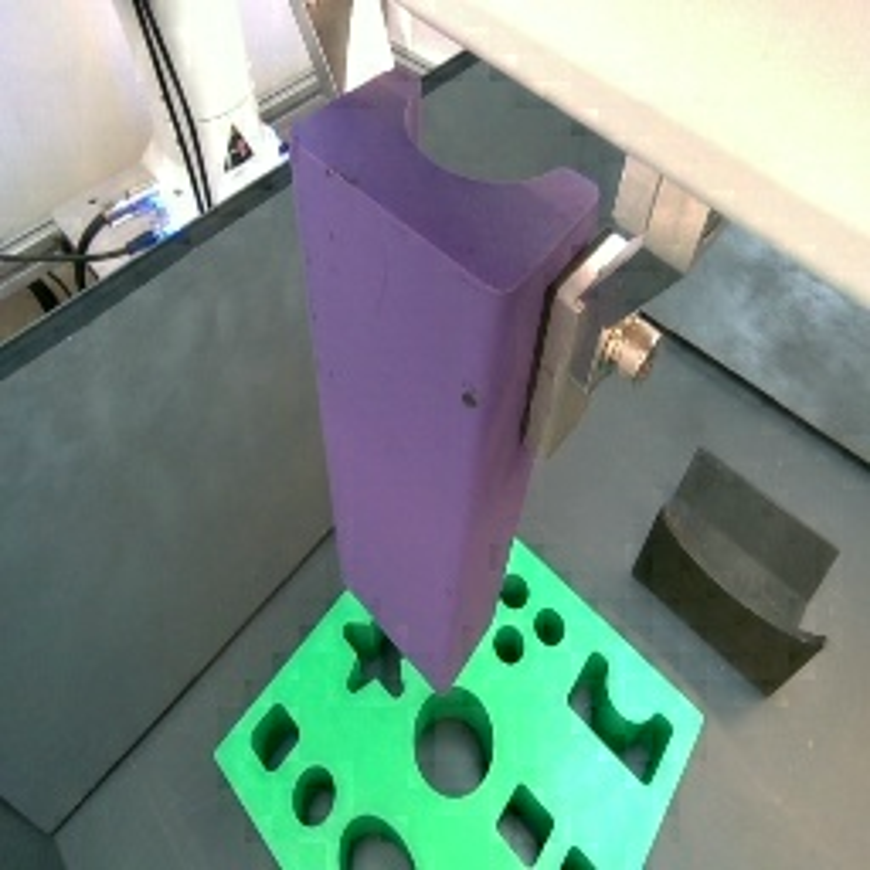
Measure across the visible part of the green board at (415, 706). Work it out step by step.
Real size ~ 29.9 cm
Edges: (249, 706), (694, 706)
Size in pixels = 694 - 249 = 445 px
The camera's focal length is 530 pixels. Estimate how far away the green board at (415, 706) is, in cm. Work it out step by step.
Distance = focal length * real size / size in pixels = 530 * 29.9 / 445 = 35.6 cm
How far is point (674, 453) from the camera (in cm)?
51.6
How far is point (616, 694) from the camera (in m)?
0.359
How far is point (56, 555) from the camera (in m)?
0.363
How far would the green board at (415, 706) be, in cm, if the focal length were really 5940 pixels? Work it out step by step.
Distance = focal length * real size / size in pixels = 5940 * 29.9 / 445 = 399.1 cm
